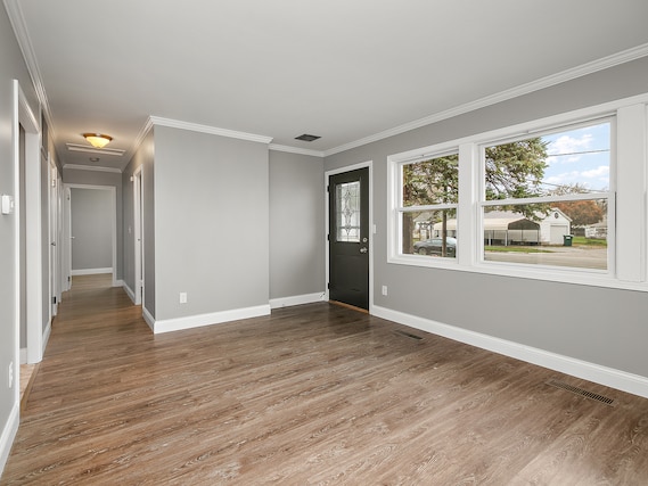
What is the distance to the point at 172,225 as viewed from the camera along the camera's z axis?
4.07 m

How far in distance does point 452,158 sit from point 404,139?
69cm

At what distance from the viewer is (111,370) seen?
9.66 feet

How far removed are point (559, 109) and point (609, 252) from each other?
125cm

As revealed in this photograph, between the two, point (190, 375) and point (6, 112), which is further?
point (190, 375)

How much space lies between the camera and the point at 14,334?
2.05 m

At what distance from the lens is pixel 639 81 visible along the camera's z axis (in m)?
2.64

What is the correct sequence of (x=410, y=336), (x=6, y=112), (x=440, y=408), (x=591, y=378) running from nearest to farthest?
(x=6, y=112) < (x=440, y=408) < (x=591, y=378) < (x=410, y=336)

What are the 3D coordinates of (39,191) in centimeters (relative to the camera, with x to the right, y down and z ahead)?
(-265, -48, 311)

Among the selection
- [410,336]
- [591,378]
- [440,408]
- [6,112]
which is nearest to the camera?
[6,112]

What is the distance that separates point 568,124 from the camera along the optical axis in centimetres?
307

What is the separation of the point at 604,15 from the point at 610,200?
134 cm

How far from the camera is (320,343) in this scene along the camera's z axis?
3.72 meters

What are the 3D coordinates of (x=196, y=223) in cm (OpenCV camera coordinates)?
(-159, -24, 425)

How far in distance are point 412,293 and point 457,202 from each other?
1.22m

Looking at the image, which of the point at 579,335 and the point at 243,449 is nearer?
the point at 243,449

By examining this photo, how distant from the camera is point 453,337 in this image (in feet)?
12.7

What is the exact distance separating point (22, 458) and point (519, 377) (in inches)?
135

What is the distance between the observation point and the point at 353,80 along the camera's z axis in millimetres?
3068

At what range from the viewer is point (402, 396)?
8.42 ft

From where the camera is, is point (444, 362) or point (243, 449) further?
point (444, 362)

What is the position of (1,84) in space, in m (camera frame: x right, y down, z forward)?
(-1.78, -0.87, 1.83)

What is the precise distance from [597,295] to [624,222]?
60 centimetres
